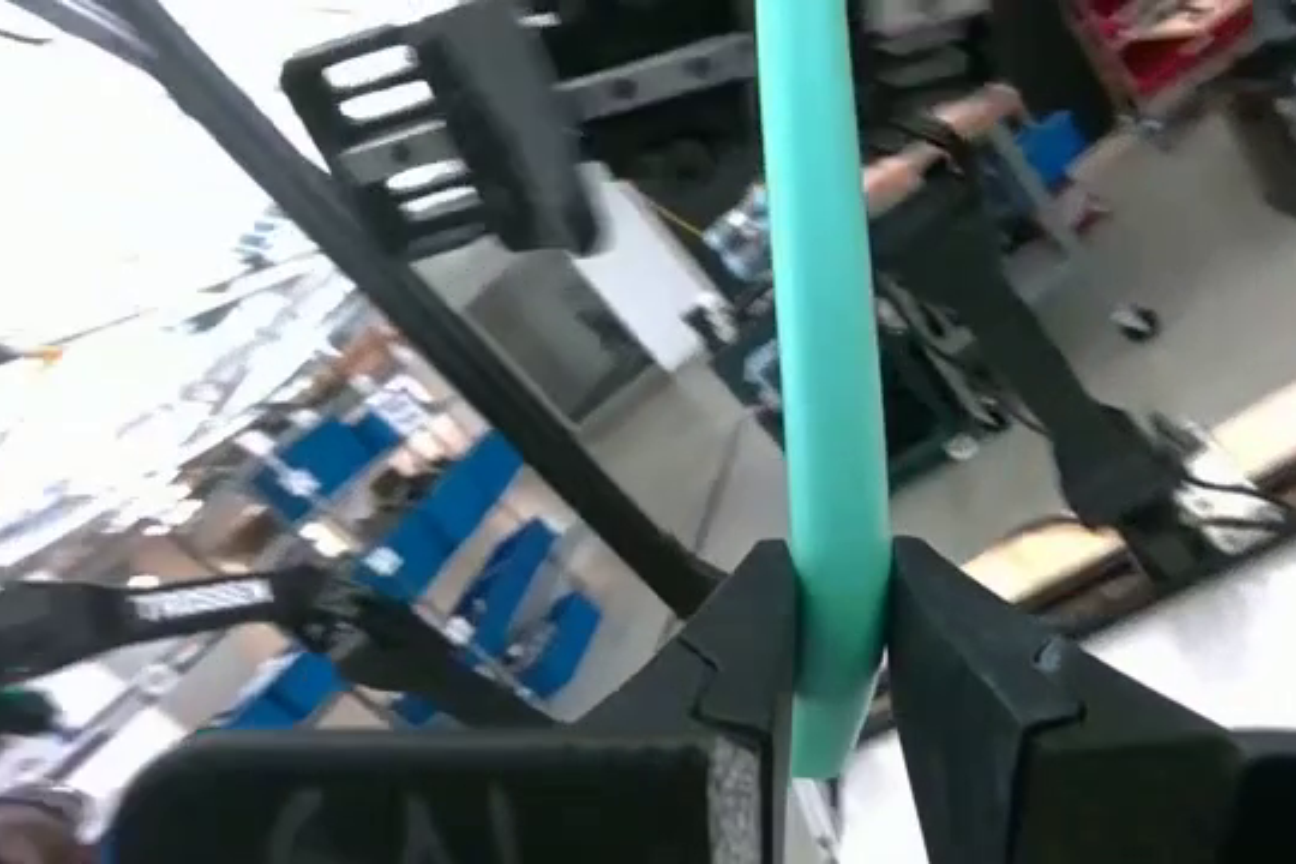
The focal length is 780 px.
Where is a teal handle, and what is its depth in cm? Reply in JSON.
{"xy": [819, 250], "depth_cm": 9.0}
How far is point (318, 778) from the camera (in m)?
0.04
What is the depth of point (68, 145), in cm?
284.9
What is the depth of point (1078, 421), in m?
0.58
